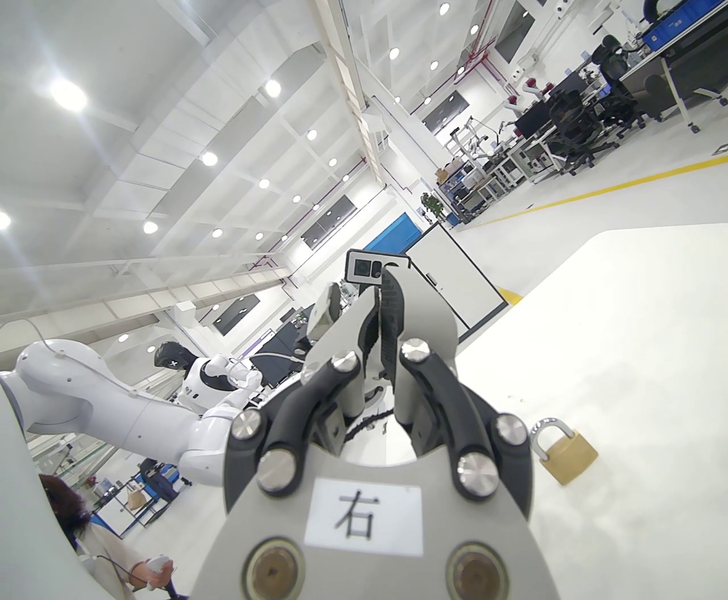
- estimated depth of the spot at (245, 245): 6.59 meters.
- distance between the spot at (158, 235) and the spot at (167, 304): 1.39 meters.
- the spot at (252, 547) distance from lens: 0.05 meters.
- the spot at (136, 91) distance from lens: 2.80 meters.
- the spot at (376, 159) camera range: 6.61 meters.
- distance from camera to the spot at (167, 304): 5.21 meters.
- sensor-to-spot at (135, 220) distance: 4.12 meters.
- the spot at (158, 235) depth estimate: 4.70 meters.
